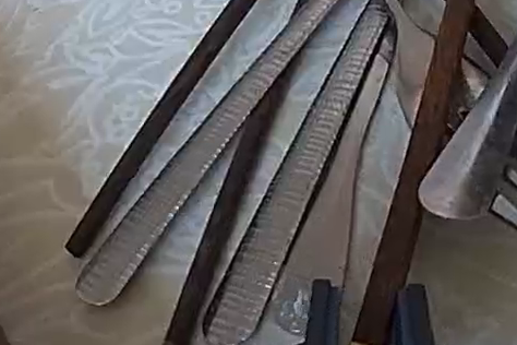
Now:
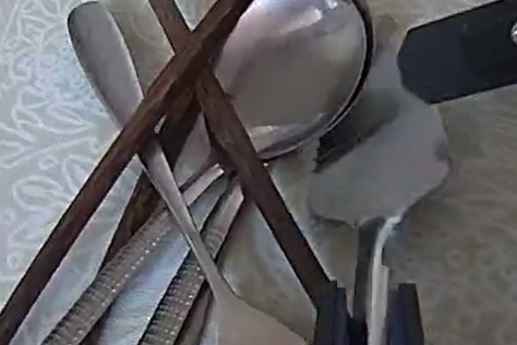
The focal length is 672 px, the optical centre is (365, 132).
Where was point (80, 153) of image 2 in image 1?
out of view
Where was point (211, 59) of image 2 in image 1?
out of view
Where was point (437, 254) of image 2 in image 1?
out of view
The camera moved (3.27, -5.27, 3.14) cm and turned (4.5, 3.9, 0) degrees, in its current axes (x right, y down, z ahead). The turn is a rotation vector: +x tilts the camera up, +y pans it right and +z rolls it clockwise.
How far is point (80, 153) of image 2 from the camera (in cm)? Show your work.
In image 1: out of view, so can't triangulate
Estimated depth ≈ 18.4 cm
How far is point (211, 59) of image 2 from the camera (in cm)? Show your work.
In image 1: out of view, so can't triangulate
Estimated depth ≈ 18.7 cm
